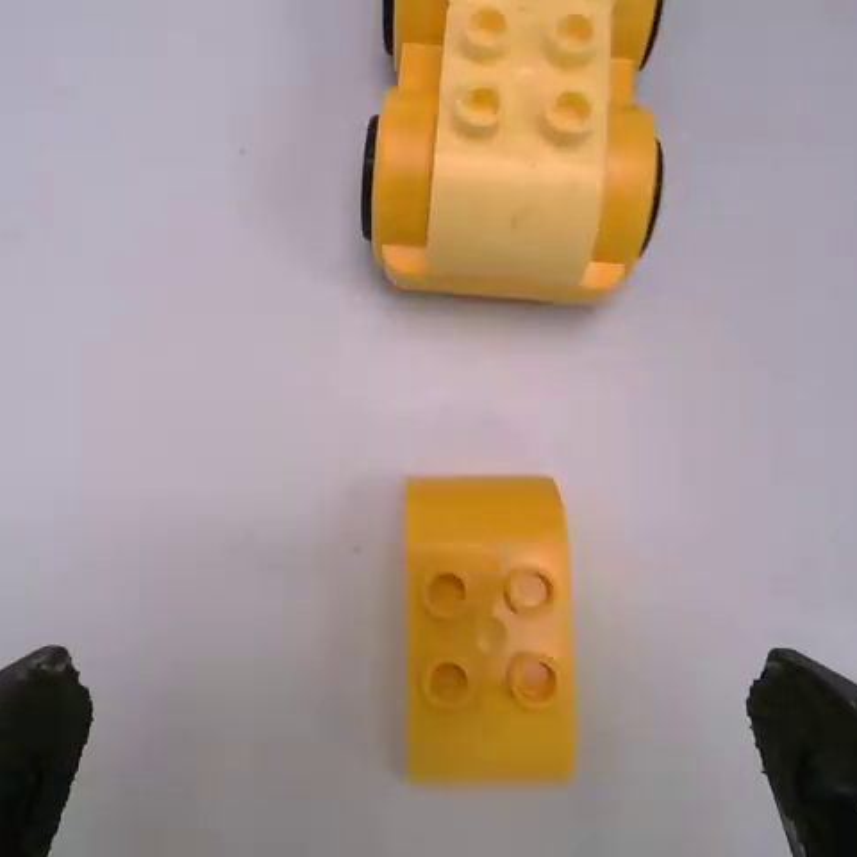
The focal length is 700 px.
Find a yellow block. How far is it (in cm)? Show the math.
Position in the image: (486, 540)
Opposite edges: (489, 479), (492, 781)
Size in pixels = √((492 − 489)² + (781 − 479)²) = 302 px
Physical size ≈ 5.7 cm
Distance = focal length × physical size ÷ size in pixels = 700 × 5.7 ÷ 302 = 13.2 cm
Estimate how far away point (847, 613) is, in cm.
15.0
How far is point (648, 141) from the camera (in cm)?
13.0
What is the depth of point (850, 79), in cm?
17.2
